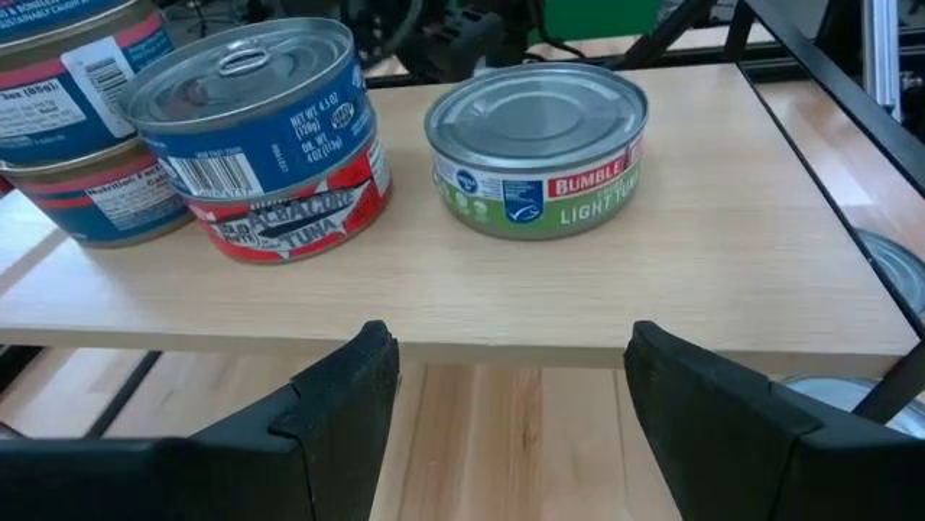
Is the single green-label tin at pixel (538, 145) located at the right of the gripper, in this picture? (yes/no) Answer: yes
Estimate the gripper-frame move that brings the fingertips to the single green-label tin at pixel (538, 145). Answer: right 0.014 m; up 0.039 m; forward 0.070 m
